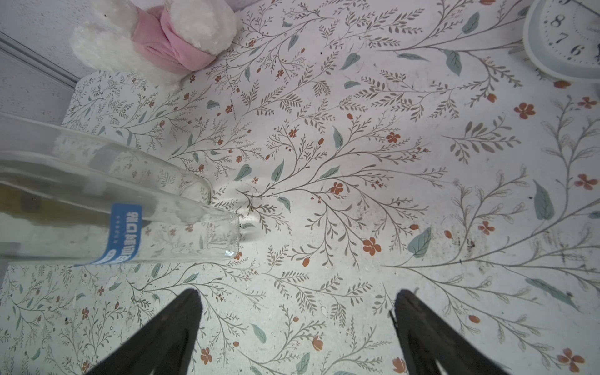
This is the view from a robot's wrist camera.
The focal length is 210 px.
The Euclidean distance from the gripper fingertips to the blue label at (125, 227) is 15.6 cm.
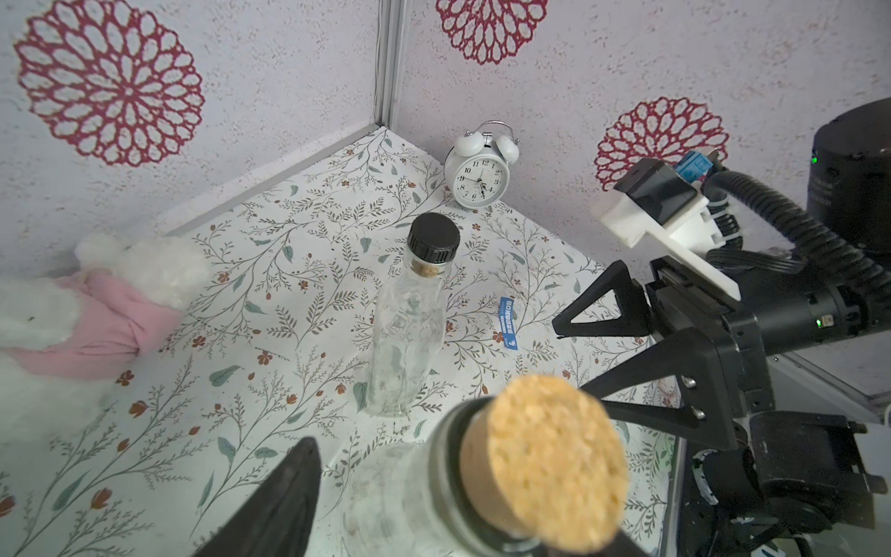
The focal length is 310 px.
The Euclidean distance from the gripper fingertips to the blue label is 38.9 cm.
